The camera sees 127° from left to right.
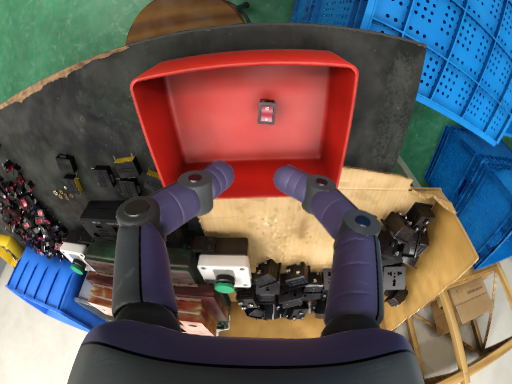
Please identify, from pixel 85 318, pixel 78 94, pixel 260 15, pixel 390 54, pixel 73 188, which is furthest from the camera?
pixel 260 15

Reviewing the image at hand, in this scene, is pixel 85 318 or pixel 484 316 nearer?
pixel 85 318

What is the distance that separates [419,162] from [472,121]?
3.423 feet

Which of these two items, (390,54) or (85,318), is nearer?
(390,54)

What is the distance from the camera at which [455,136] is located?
872mm

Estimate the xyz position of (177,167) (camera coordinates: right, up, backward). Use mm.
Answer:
(-82, 26, -232)

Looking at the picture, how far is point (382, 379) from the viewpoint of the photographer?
0.093 ft

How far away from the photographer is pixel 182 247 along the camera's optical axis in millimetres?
314

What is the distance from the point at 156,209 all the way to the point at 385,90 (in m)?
0.226

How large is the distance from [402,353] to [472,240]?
1.384 m

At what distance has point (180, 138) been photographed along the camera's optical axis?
9.12 inches

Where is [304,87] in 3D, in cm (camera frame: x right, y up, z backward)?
(4.4, 9.5, -19.4)

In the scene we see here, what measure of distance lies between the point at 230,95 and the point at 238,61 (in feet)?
0.228

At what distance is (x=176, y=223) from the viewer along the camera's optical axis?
0.318ft

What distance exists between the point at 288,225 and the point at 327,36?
24.6 cm

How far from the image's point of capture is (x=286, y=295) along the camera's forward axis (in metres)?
0.389

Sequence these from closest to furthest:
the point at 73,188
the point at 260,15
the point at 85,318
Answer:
1. the point at 73,188
2. the point at 85,318
3. the point at 260,15

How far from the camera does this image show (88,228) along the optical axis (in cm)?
29.7

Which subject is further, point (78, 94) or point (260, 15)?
point (260, 15)

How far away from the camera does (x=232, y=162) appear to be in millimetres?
249

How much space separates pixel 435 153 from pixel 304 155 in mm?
1316

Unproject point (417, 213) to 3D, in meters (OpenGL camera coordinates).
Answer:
(0.241, -0.032, -0.288)

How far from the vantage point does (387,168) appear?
257 mm
